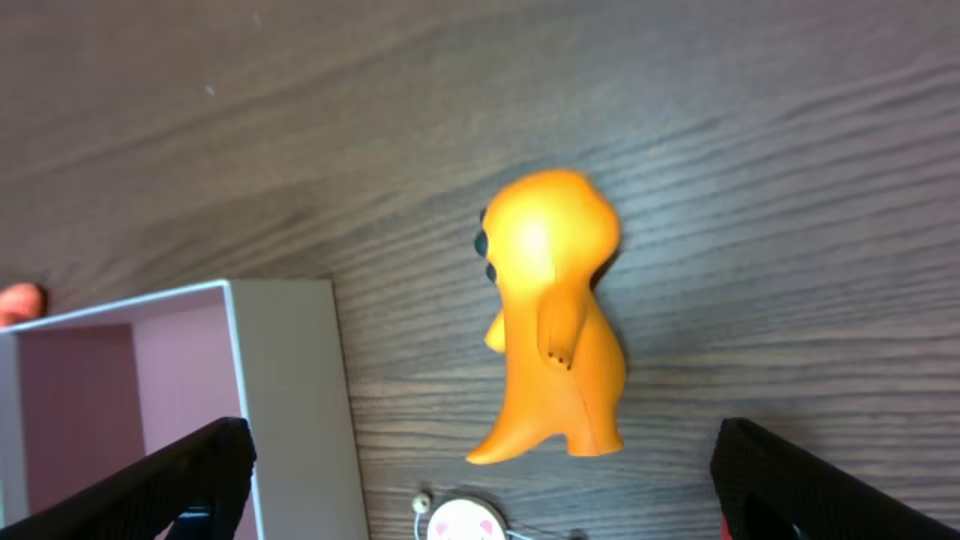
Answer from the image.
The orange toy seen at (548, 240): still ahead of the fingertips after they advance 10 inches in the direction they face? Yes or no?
no
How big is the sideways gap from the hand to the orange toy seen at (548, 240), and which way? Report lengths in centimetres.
3.3 centimetres right
